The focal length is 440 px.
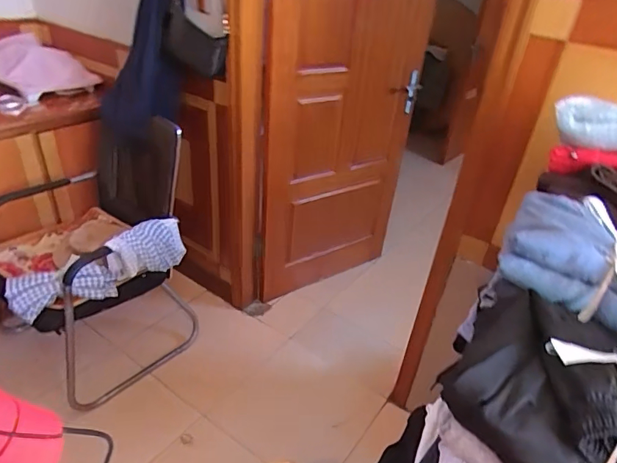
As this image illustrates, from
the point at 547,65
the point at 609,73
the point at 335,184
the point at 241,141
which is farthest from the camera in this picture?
the point at 335,184

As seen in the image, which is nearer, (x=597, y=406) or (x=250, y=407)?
(x=597, y=406)

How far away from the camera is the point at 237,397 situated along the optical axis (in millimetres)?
1703

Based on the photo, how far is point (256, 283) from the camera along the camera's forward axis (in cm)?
219.4

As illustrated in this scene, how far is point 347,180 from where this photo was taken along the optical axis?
2188 millimetres

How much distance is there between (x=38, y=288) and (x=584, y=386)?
56.91 inches

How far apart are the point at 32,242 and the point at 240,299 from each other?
930mm

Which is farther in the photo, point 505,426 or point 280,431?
point 280,431

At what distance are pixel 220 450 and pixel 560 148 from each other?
4.529ft

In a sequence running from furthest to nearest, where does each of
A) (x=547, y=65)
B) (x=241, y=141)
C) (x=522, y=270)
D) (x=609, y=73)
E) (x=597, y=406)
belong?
(x=241, y=141) → (x=547, y=65) → (x=609, y=73) → (x=522, y=270) → (x=597, y=406)

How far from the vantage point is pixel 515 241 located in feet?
1.989

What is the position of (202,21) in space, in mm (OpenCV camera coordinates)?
(-354, -698, 1536)

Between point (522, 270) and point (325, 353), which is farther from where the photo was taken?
point (325, 353)

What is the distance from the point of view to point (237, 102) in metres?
1.728

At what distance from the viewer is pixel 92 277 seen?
56.31 inches

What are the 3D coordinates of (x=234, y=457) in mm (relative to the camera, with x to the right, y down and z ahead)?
(-251, 769, 1476)

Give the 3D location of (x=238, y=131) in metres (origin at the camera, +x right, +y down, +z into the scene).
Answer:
(-0.276, -0.394, 1.785)

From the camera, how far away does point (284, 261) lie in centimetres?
211.6

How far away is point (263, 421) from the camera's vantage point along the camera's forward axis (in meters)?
1.610

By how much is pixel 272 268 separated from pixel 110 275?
83.0 cm

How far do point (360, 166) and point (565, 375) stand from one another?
1.855 m

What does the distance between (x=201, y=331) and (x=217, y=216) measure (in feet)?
1.730

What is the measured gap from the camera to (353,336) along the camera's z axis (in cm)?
199.2
